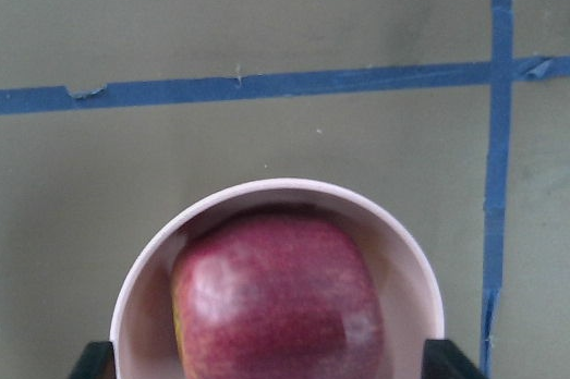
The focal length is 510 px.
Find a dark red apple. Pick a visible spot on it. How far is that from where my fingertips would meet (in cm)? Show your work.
Where the fingertips would meet: at (266, 358), depth ≈ 15.9 cm
Dark red apple: at (278, 313), depth ≈ 16.0 cm
Forward = object depth - fingertip depth = 16.0 - 15.9 = 0.1 cm
Right of the fingertips ≈ 0.4 cm
Down from the fingertips ≈ -1.4 cm
Distance = √(forward² + right² + down²) = √(0.1² + 0.4² + (-1.4)²) = 1.5 cm
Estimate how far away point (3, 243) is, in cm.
21.8
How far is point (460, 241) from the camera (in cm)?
24.0
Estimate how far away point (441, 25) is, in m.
0.221
